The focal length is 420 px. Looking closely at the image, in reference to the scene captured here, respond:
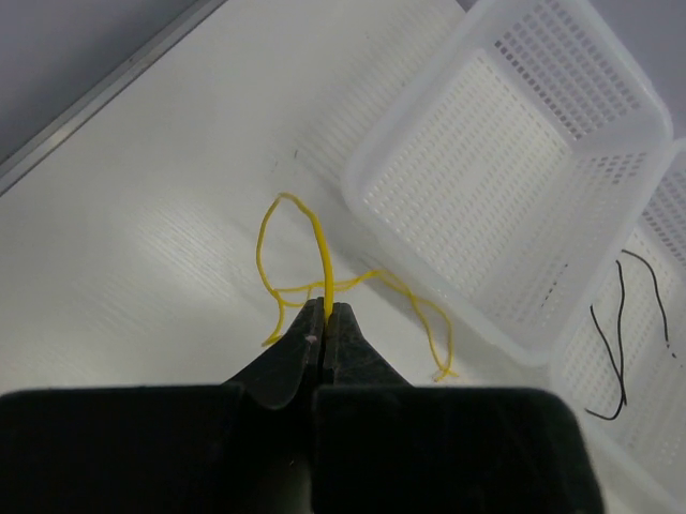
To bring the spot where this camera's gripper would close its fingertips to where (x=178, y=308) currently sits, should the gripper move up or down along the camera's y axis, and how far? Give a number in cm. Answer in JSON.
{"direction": "down", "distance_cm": 2.5}

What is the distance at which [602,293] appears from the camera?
1.766 ft

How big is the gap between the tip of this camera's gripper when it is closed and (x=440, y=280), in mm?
218

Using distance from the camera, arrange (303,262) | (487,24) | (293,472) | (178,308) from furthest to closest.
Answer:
(487,24) > (303,262) > (178,308) > (293,472)

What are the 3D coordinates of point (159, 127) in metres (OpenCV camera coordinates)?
(-0.171, -0.124, 0.381)

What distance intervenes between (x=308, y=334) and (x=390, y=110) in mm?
282

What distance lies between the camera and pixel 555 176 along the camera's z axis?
52.8 cm

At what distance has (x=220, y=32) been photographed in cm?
40.5

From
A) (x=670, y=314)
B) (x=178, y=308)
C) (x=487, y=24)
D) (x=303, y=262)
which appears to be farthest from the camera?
(x=670, y=314)

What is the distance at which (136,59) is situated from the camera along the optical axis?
0.386m

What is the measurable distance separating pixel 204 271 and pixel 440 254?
24.8cm

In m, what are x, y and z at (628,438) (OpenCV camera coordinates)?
(0.351, 0.218, 0.515)

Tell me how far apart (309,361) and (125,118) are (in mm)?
371

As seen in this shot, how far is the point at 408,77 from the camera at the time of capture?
0.471 meters

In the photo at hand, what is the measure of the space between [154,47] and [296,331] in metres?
0.395

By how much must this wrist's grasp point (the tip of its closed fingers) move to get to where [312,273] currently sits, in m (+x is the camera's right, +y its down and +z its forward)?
(-0.028, -0.006, 0.270)

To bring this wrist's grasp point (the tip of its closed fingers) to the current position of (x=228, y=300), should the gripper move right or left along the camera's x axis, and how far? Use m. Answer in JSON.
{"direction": "left", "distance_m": 0.103}

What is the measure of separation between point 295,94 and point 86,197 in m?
0.218

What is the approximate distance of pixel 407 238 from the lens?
452mm

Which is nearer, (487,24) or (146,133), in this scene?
(146,133)

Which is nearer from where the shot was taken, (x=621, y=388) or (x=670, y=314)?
(x=621, y=388)

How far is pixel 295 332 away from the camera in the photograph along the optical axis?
10.9 centimetres

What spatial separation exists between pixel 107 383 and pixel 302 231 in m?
0.218

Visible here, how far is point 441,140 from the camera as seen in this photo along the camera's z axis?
1.559ft

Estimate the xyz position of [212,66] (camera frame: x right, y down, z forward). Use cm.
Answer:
(-12.8, -18.9, 40.1)

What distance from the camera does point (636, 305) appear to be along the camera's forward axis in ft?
1.829

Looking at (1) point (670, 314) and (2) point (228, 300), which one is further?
(1) point (670, 314)
